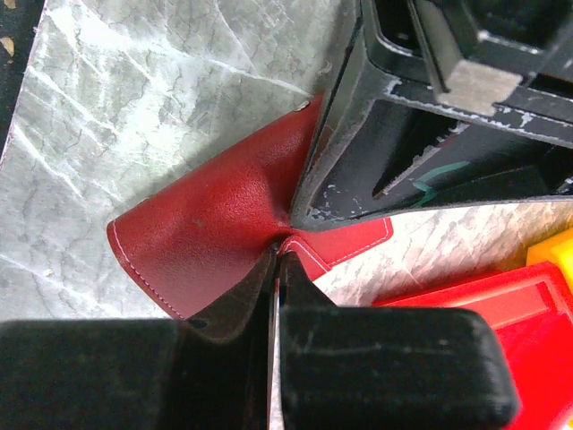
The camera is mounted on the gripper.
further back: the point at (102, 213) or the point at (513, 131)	the point at (102, 213)
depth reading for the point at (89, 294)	6.4 inches
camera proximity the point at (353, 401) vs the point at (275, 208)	the point at (353, 401)
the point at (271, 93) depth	5.3 inches
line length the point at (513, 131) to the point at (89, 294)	6.9 inches
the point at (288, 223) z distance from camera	5.7 inches
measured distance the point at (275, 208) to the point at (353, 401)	4.5 inches
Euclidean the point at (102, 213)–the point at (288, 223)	3.0 inches
